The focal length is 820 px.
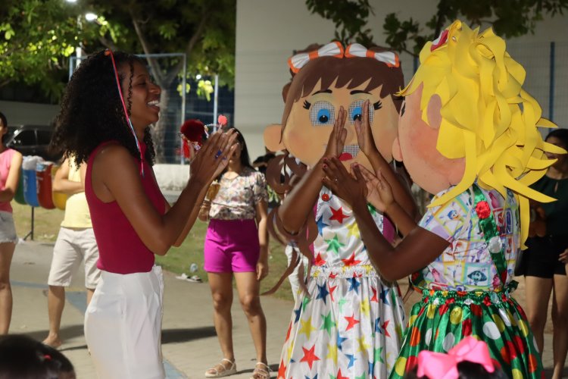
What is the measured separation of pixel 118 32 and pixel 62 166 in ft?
59.4

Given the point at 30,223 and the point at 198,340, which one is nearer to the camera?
the point at 198,340

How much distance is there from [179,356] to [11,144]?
1580cm

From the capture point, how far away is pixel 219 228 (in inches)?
255

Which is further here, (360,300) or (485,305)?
(360,300)

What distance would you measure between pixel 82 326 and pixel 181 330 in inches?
36.6

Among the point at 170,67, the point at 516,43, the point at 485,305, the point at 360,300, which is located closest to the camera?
the point at 485,305

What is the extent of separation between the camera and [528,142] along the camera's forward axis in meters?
3.05

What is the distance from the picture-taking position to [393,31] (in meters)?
9.06

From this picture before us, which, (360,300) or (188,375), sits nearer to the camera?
(360,300)

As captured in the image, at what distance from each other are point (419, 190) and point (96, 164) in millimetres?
10672

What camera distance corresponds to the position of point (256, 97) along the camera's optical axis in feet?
51.2

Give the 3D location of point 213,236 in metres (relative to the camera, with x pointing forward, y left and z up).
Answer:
(6.45, 0.55, -0.37)

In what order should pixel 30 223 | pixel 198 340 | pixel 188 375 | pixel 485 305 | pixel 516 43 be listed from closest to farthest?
1. pixel 485 305
2. pixel 188 375
3. pixel 198 340
4. pixel 516 43
5. pixel 30 223

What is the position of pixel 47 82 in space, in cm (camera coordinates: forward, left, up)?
(2642, 758, 343)

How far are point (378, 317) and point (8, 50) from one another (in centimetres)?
2105

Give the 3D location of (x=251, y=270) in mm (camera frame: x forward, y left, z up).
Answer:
(6371, 255, -623)

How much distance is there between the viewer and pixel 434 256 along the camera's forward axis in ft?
9.63

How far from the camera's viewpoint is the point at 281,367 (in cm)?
376

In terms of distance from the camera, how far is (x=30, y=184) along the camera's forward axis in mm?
13258

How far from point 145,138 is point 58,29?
19.2m

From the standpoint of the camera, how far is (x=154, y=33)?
25984 mm

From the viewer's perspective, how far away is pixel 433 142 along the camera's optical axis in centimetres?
314
